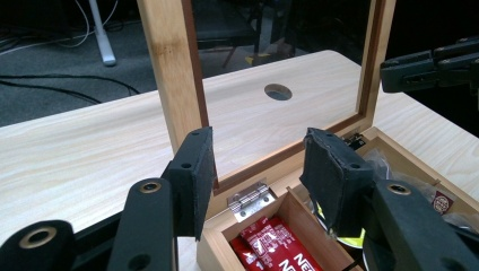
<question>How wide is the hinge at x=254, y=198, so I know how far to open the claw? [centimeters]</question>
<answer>around 1.9 cm</answer>
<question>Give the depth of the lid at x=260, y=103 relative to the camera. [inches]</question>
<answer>around 7.3 in</answer>
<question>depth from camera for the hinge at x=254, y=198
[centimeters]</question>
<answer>around 19.5 cm</answer>
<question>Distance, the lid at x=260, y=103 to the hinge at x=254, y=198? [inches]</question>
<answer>around 2.9 in</answer>
